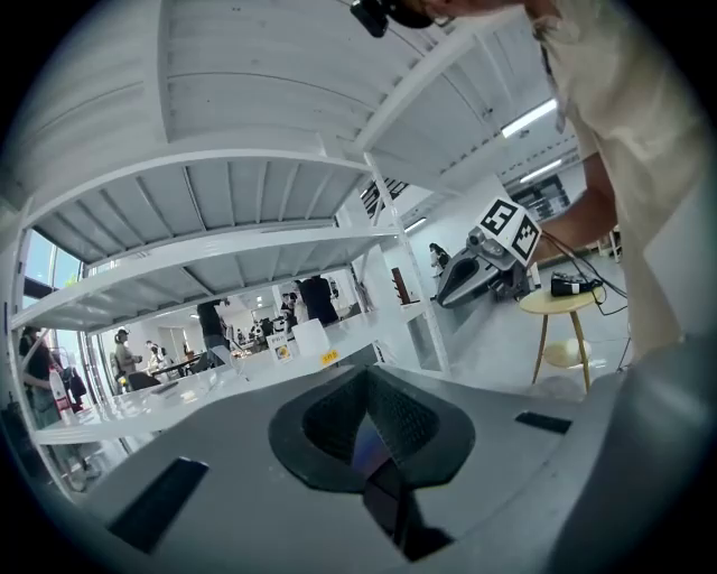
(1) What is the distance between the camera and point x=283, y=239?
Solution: 0.53 metres
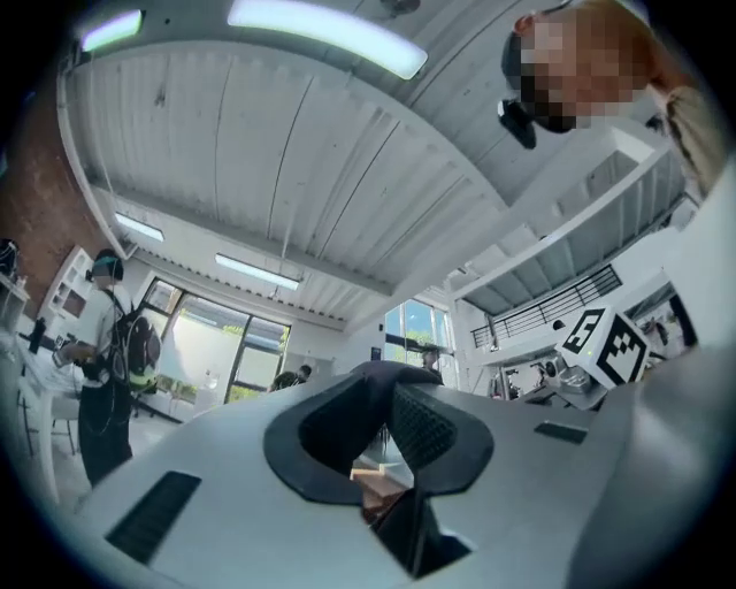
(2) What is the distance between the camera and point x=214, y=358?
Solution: 2.62 metres
